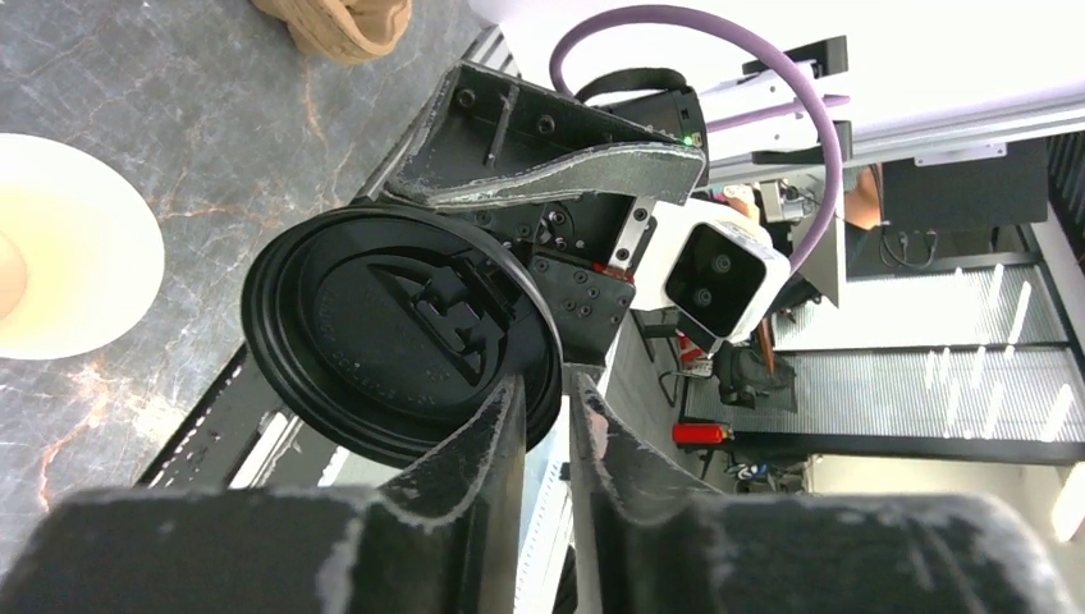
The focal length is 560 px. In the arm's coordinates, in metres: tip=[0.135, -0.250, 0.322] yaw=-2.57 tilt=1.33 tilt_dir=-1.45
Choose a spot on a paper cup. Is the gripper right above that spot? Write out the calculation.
Paper cup: pixel (81, 236)
Where the gripper would land: (388, 383)
Error right in the picture ≈ -0.029 m
Error up in the picture ≈ 0.070 m
Picture right, in the arm's axes = (cos(yaw), sin(yaw)) = (cos(-2.57), sin(-2.57)) = (-0.841, -0.541)
Picture up, in the arm's axes = (-sin(yaw), cos(yaw)) = (0.541, -0.841)
Move = error right · picture right + error up · picture up = -0.029 · (-0.841, -0.541) + 0.070 · (0.541, -0.841) = (0.062, -0.043) m
Goal = tip + move = (0.135, -0.250) + (0.062, -0.043) = (0.197, -0.293) m
Distance to move = √(0.062² + (-0.043)²) = 0.075 m
Lined up (within 0.02 m)? 0.075 ≥ 0.02, so no
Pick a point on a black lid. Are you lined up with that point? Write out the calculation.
Black lid: pixel (397, 314)
Where the gripper would land: (388, 383)
Error right in the picture ≈ -0.011 m
Error up in the picture ≈ 0.020 m
Picture right, in the arm's axes = (cos(yaw), sin(yaw)) = (cos(-2.57), sin(-2.57)) = (-0.841, -0.541)
Picture up, in the arm's axes = (-sin(yaw), cos(yaw)) = (0.541, -0.841)
Move = error right · picture right + error up · picture up = -0.011 · (-0.841, -0.541) + 0.020 · (0.541, -0.841) = (0.020, -0.011) m
Goal = tip + move = (0.135, -0.250) + (0.020, -0.011) = (0.155, -0.261) m
Distance to move = √(0.020² + (-0.011)²) = 0.023 m
Lined up (within 0.02 m)? 0.023 ≥ 0.02, so no
